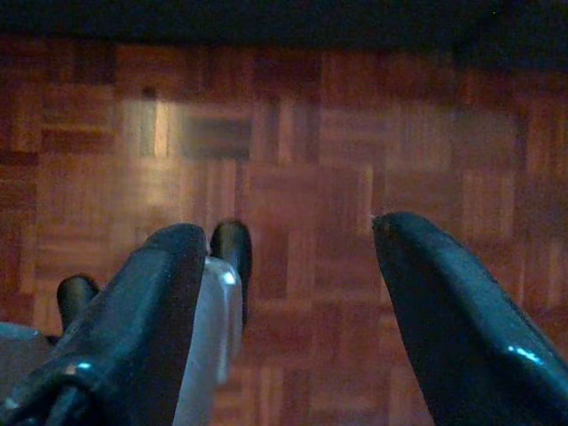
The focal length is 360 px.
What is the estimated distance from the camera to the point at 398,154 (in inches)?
27.44

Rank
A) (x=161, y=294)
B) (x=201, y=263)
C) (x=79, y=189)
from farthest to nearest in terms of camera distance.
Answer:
(x=79, y=189)
(x=201, y=263)
(x=161, y=294)

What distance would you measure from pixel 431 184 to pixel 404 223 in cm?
67.3

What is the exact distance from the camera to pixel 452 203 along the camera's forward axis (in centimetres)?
70.6

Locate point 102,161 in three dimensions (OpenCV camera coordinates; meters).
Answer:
(-0.333, -0.089, 0.653)

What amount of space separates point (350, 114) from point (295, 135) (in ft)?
0.368

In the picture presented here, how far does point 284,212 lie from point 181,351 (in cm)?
61.1

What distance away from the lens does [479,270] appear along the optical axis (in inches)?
2.63

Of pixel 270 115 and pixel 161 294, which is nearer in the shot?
pixel 161 294

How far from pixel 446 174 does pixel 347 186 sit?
0.205m

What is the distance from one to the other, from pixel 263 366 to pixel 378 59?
63.6 centimetres

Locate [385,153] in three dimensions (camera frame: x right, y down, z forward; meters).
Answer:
(0.201, -0.110, 0.695)

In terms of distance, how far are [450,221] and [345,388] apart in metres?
0.389

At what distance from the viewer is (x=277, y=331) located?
2.262 feet

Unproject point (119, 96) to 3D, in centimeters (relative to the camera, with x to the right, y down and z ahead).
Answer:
(-30.1, -20.7, 64.9)

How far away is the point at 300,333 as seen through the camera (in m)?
0.687

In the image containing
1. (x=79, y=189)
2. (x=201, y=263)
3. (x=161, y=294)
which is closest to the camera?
(x=161, y=294)

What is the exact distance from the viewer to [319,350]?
0.687 meters

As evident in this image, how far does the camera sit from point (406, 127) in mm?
700

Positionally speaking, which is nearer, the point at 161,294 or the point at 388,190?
the point at 161,294

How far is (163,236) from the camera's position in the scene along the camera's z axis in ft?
0.276

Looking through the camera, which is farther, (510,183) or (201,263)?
(510,183)

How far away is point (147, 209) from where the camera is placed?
2.163 ft
